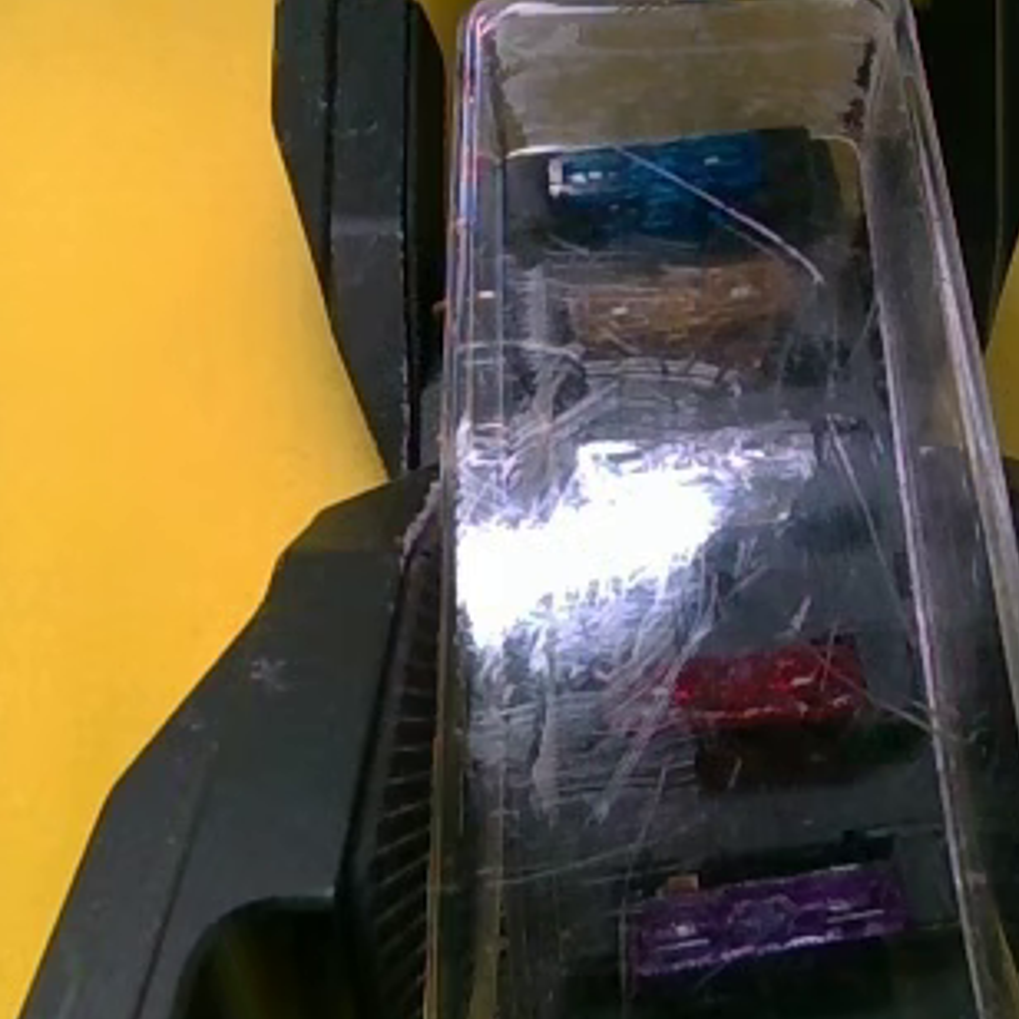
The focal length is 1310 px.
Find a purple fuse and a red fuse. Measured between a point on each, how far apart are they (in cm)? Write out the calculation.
Purple fuse: at (696, 931), depth: about 8.2 cm
Red fuse: at (805, 683), depth: about 8.9 cm
Difference in the image plane: about 1.6 cm
Depth difference = 8.9 - 8.2 = 0.7 cm
Straight-line distance = sqrt(difference in the image plane^2 + depth difference^2) = sqrt(1.6^2 + 0.7^2) = 1.7 cm
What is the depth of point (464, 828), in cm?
8.4
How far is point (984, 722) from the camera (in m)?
0.084
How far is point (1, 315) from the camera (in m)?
0.138
